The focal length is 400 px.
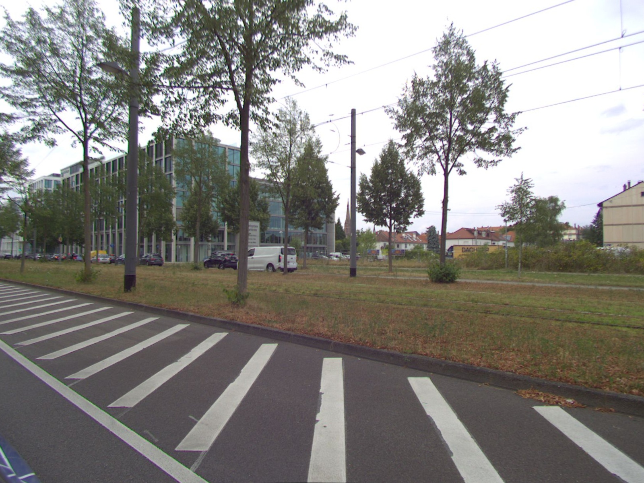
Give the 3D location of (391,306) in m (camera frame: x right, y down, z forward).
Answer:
(1.64, 1.50, 9.62)

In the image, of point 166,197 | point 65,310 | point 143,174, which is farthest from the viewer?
point 166,197

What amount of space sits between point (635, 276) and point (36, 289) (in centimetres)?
3385

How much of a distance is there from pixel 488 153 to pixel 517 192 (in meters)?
11.5

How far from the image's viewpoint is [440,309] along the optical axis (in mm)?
9035

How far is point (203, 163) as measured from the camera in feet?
97.4

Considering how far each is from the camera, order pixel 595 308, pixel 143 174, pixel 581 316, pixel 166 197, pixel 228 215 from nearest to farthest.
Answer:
pixel 581 316 → pixel 595 308 → pixel 143 174 → pixel 166 197 → pixel 228 215

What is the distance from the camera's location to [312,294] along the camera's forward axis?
1259cm

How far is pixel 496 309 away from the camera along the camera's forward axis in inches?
350

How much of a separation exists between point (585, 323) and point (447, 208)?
11.2 meters

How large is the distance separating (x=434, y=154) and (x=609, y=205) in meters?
59.8

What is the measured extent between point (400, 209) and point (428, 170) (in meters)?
13.1

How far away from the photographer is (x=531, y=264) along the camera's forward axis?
35.5 meters

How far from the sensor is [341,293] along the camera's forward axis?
12535mm

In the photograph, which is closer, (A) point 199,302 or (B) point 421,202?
(A) point 199,302

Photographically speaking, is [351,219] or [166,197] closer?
[351,219]

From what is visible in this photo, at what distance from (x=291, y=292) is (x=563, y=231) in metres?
71.3

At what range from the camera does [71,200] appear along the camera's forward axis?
162 feet

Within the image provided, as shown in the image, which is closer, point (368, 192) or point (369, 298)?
point (369, 298)

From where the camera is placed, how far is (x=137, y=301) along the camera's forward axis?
10119 millimetres

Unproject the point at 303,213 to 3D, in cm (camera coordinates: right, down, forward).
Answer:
(-185, -264, 3941)

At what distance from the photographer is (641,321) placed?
7433mm

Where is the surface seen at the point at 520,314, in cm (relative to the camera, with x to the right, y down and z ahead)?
(405, 144, 831)
